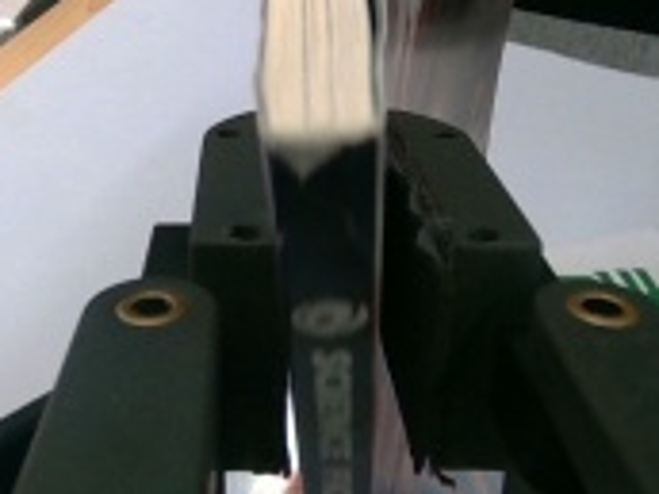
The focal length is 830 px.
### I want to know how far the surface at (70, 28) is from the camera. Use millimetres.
578 millimetres

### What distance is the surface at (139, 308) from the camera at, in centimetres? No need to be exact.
8 centimetres

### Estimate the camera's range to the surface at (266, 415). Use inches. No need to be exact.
3 inches

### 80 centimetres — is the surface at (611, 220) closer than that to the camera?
yes

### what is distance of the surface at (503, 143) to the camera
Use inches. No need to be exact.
18 inches

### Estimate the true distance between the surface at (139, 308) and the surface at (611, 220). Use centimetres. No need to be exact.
39 centimetres

